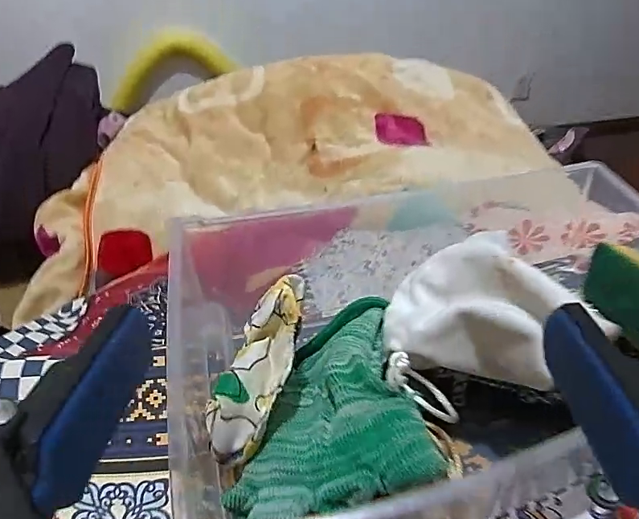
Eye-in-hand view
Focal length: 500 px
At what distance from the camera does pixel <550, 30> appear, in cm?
Around 159.5 centimeters.
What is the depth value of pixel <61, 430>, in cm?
Around 7.3 centimeters.
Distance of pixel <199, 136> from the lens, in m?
Around 0.713 meters.
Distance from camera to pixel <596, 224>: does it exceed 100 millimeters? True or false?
True.
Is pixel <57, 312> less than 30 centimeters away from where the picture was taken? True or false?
False.
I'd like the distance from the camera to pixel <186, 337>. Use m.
Around 0.189 meters.
